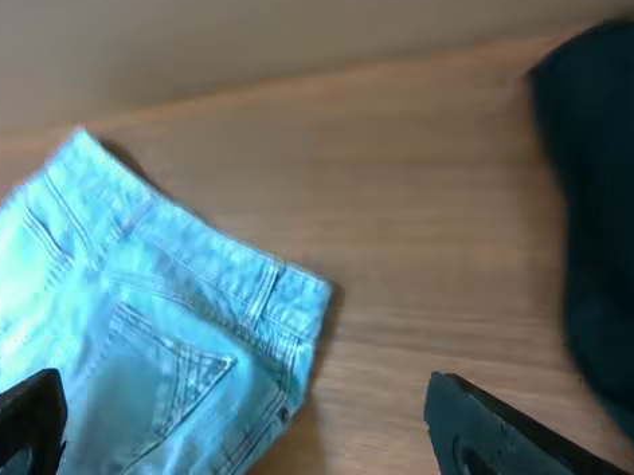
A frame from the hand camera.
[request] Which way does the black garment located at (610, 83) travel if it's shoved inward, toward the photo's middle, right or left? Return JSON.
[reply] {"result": "left"}
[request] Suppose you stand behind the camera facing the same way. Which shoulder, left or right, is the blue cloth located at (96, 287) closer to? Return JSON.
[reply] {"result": "left"}
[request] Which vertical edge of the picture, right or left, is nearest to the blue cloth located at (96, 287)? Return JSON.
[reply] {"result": "left"}
